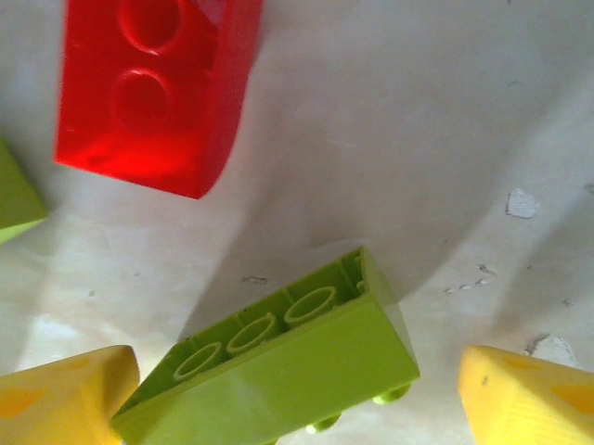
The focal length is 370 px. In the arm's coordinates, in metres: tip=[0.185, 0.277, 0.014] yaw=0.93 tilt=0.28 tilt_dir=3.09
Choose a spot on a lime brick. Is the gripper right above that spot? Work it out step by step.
Lime brick: at (277, 380)
Going straight down, the gripper lands at: (299, 364)
Gap right in the image ≈ -0.002 m
Gap up in the image ≈ 0.006 m (measured in the arm's xy plane; from this camera angle, the point appears below the landing spot)
Image right, in the arm's axes = (cos(yaw), sin(yaw)) = (cos(0.93), sin(0.93)) = (0.598, 0.802)
Image up, in the arm's axes = (-sin(yaw), cos(yaw)) = (-0.802, 0.598)
Move = gap right * image right + gap up * image up = -0.002 * (0.598, 0.802) + 0.006 * (-0.802, 0.598) = (-0.006, 0.002) m
New position = tip + move = (0.185, 0.277) + (-0.006, 0.002) = (0.179, 0.279) m
Length of the move = sqrt((-0.006)^2 + 0.002^2) = 0.006 m
Lined up (within 0.02 m)? 0.006 < 0.02, so yes
